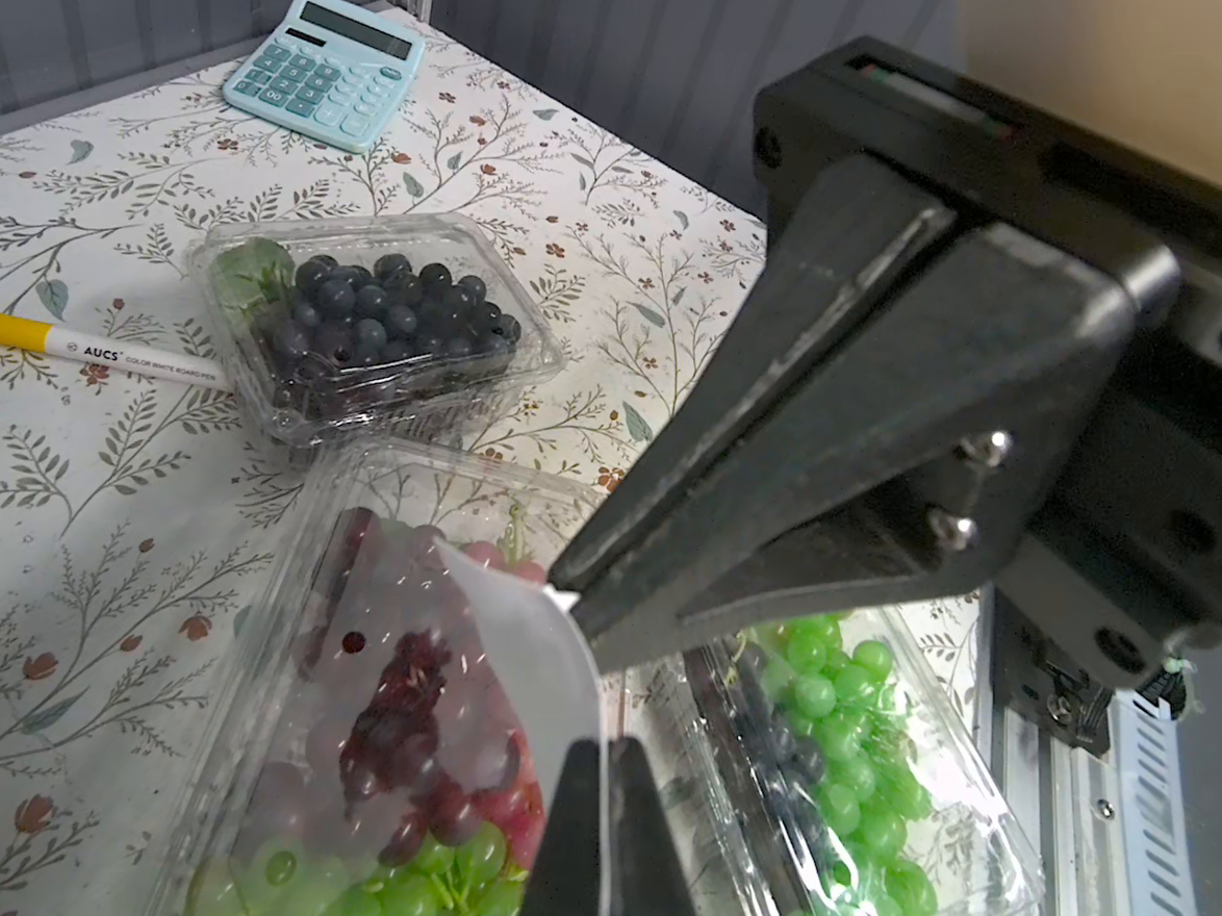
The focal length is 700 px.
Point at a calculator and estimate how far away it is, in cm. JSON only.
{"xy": [333, 67], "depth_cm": 59.9}
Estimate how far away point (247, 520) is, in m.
0.352
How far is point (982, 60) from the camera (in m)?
0.108
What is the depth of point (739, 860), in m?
0.277
